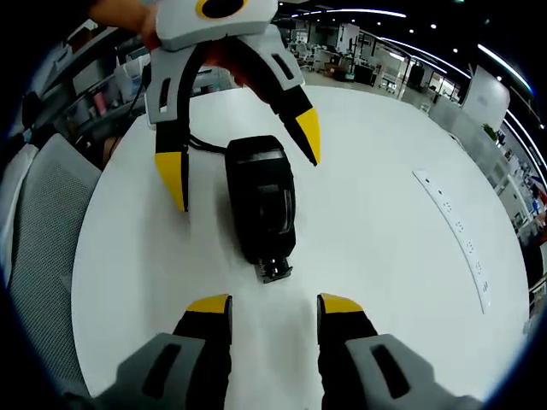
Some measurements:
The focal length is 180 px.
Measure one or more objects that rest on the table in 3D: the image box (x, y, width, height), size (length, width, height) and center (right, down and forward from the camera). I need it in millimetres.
- black electric hair clipper: [225, 136, 71, 147], [84, 40, 84], [-9, 8, 137] mm

